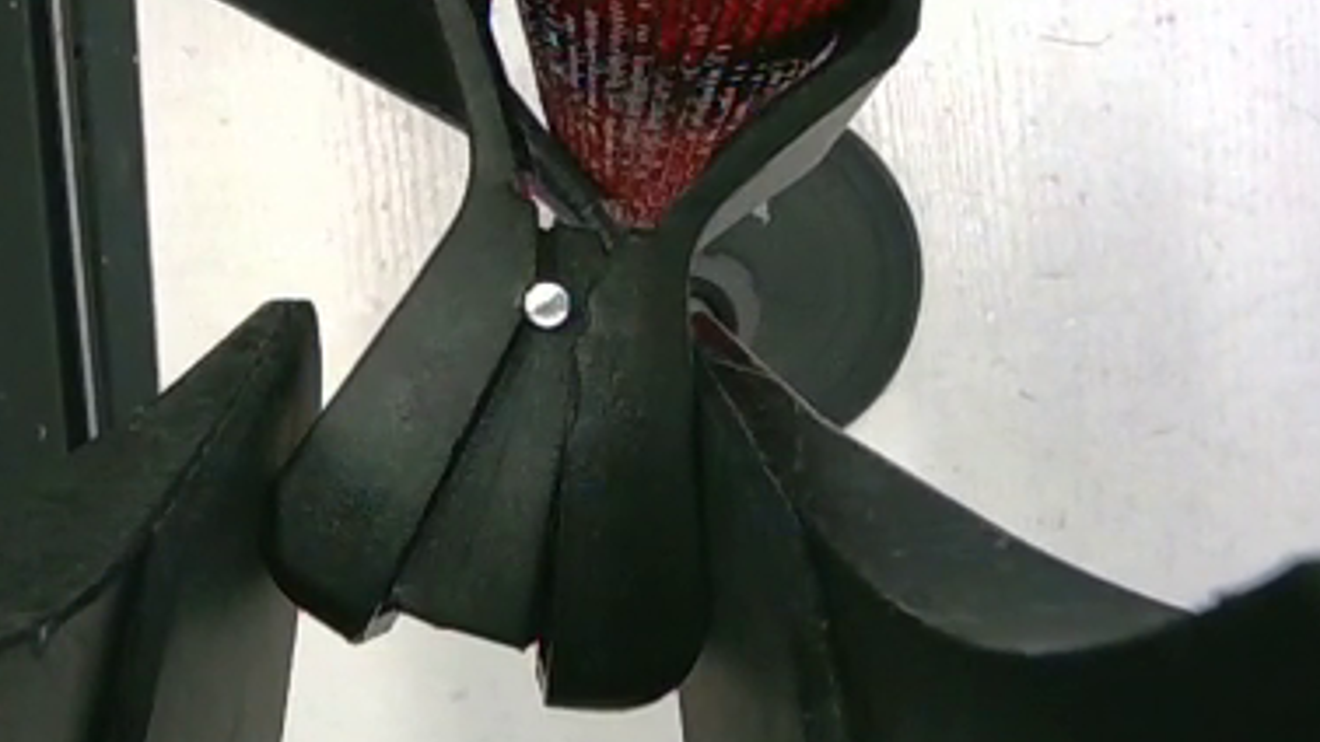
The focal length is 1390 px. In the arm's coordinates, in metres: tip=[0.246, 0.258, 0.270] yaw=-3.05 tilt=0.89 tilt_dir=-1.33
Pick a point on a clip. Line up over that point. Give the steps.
Clip: pixel (544, 348)
Where the gripper would land: (487, 339)
Offset right in the picture: about 0.009 m
Offset up in the picture: about 0.002 m
Picture right, in the arm's axes = (cos(yaw), sin(yaw)) = (cos(-3.05), sin(-3.05)) = (-0.996, -0.091)
Picture up, in the arm's axes = (-sin(yaw), cos(yaw)) = (0.091, -0.996)
Move = offset right * picture right + offset up * picture up = 0.009 * (-0.996, -0.091) + 0.002 * (0.091, -0.996) = (-0.009, -0.003) m
New position = tip + move = (0.246, 0.258) + (-0.009, -0.003) = (0.237, 0.255) m
Length of the move = sqrt((-0.009)^2 + (-0.003)^2) = 0.009 m
Lined up before moving (within 0.02 m)? 0.009 < 0.02, so yes
